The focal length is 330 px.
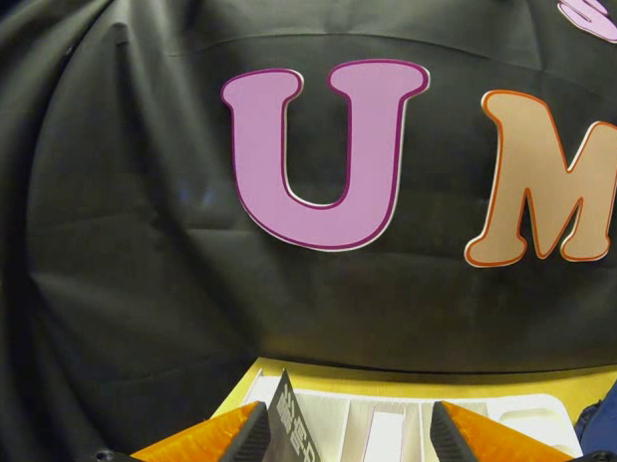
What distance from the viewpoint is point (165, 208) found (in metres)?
0.533

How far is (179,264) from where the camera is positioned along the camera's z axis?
56.7cm

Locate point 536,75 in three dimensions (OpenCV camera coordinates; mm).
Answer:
(333, -296, 347)

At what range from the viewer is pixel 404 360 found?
0.561 metres

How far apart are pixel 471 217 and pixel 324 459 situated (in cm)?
43.9

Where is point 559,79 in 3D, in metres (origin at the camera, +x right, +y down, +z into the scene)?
(0.381, -0.303, 0.340)

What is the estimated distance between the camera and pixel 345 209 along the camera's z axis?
1.499 ft

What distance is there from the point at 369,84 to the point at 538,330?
579 mm

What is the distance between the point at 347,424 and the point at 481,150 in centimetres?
44.2

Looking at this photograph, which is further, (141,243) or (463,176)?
(141,243)

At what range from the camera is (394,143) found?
0.411 metres

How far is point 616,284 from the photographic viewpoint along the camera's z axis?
38.8cm

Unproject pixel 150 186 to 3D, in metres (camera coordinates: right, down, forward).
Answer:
(-0.286, -0.096, 0.522)

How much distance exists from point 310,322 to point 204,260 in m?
0.231

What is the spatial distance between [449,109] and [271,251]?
366mm

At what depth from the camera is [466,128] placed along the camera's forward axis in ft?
1.262

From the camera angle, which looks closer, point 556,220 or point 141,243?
point 556,220

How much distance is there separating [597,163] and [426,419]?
1.684 feet

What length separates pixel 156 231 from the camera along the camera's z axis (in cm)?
54.5

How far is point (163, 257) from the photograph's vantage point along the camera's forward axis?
1.826ft
